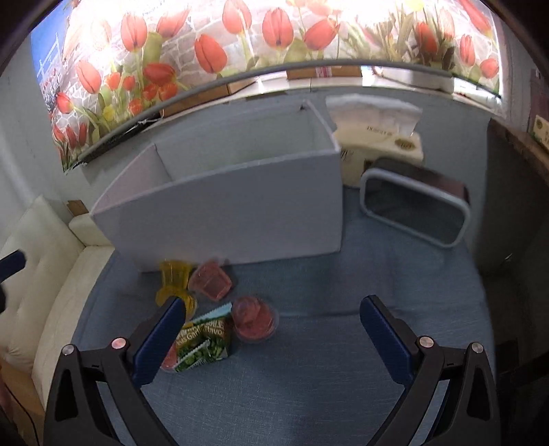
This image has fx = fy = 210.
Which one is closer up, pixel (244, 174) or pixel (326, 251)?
Pixel (244, 174).
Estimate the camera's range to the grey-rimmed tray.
7.6 inches.
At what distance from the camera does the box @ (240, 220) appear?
7.5 inches.
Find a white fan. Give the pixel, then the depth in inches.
White fan not found.
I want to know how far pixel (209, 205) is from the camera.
7.0 inches.
